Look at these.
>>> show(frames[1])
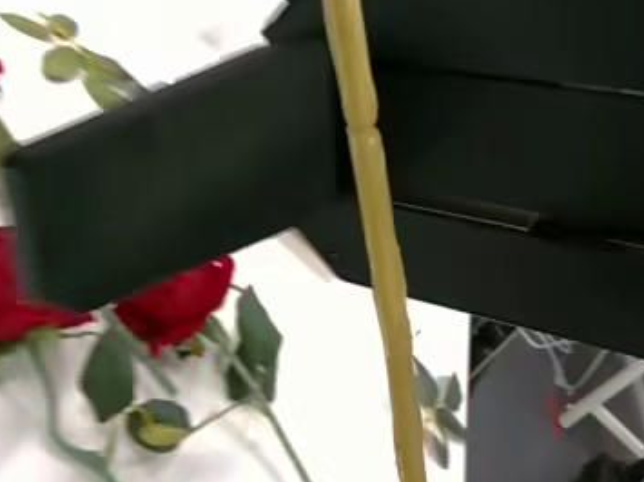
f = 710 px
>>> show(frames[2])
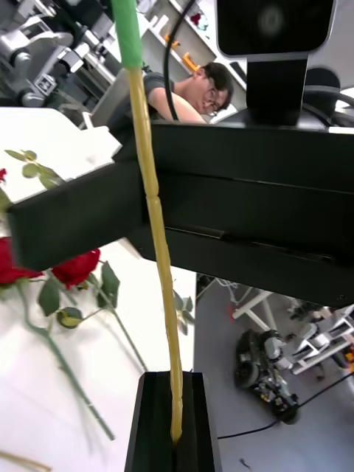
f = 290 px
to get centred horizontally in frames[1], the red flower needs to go right.
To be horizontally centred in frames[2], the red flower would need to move right.
